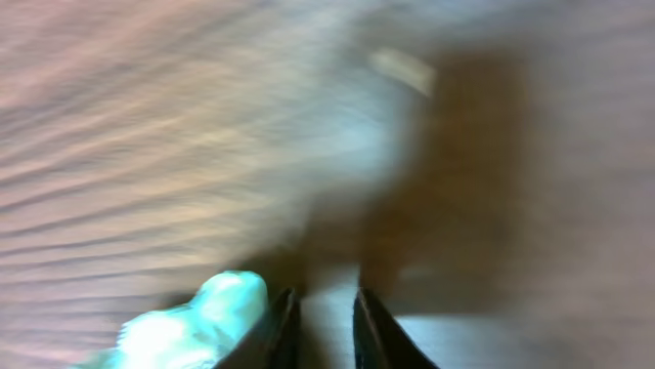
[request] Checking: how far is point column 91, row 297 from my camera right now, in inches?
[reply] around 5.0 in
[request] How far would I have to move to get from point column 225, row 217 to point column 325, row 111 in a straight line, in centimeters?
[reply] around 4.5 cm
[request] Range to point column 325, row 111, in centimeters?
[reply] around 8.5 cm
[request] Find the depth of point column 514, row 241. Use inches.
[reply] around 3.3 in
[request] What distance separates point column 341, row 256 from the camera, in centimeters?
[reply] around 9.6 cm
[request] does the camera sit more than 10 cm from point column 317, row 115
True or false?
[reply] false
